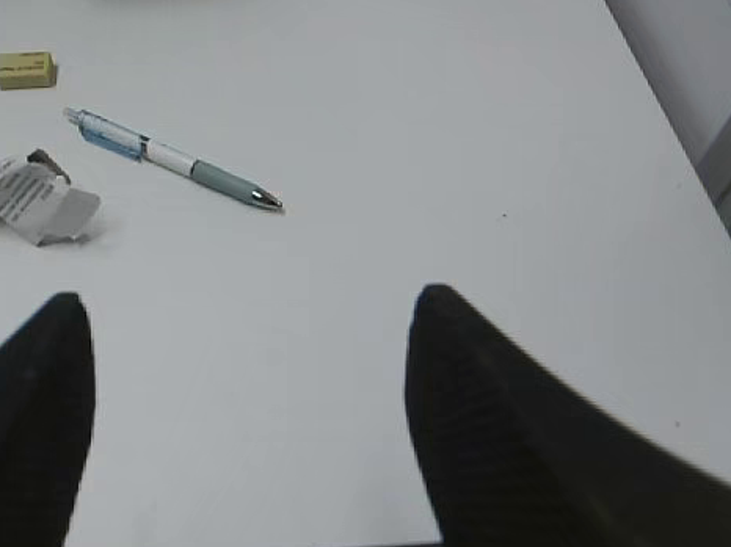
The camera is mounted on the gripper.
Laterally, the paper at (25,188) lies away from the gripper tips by 11.0 cm left.
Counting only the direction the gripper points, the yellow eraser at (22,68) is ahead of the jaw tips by 37.1 cm.
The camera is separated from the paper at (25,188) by 39.0 cm.
